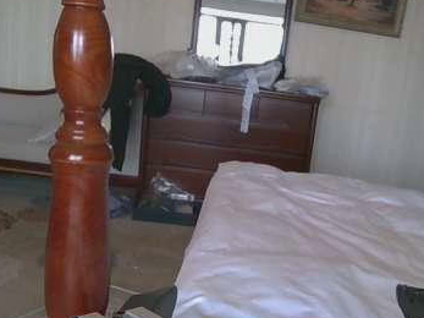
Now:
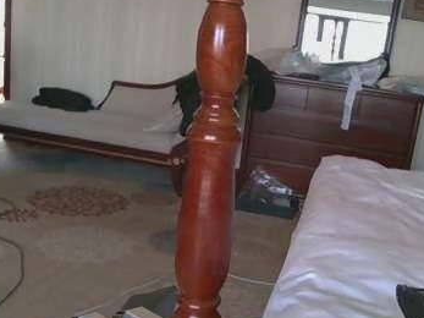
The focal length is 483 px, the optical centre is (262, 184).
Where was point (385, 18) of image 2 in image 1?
[280, 21]
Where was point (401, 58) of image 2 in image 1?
[296, 59]
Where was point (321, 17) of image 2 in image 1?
[219, 19]
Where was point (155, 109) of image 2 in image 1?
[43, 117]
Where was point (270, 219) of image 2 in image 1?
[173, 228]
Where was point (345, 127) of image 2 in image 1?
[244, 130]
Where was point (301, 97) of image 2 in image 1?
[198, 100]
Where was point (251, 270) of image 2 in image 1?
[152, 284]
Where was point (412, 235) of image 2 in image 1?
[306, 243]
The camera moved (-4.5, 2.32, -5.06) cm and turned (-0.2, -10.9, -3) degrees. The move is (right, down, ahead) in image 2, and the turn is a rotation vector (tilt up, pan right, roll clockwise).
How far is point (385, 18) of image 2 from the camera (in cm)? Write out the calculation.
Same point in image 1: (280, 21)
Lens distortion: small
Without the rotation = (280, 21) rotated by (0.2, 10.9, 3) degrees = (383, 18)
Shift in x = 383 - 385 = -2 px, too small to triangulate
Depth by eye: about 349.8 cm
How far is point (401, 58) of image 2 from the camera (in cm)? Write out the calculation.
Same point in image 1: (296, 59)
Lens distortion: small
Without the rotation = (296, 59) rotated by (0.2, 10.9, 3) degrees = (398, 57)
Shift in x = 398 - 401 = -3 px, too small to triangulate
Depth by eye: about 358.7 cm
